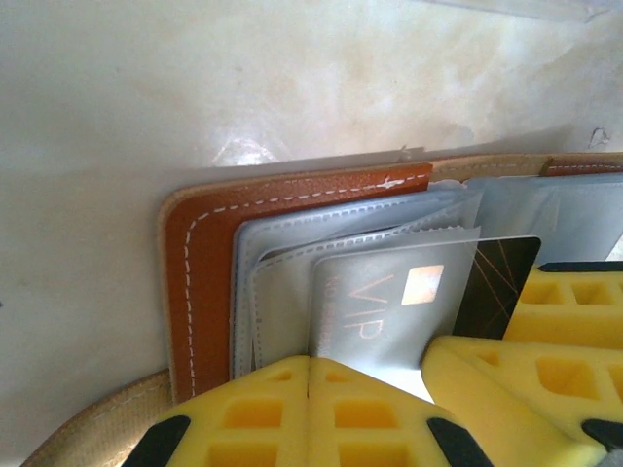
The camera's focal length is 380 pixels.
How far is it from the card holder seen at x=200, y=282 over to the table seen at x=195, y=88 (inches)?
1.3 inches
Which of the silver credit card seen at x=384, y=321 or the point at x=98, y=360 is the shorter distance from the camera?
the point at x=98, y=360
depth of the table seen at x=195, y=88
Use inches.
2.1 inches
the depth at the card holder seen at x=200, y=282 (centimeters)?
6.8 centimeters
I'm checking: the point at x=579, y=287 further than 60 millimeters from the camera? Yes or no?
yes
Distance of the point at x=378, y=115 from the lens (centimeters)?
7.2 centimeters
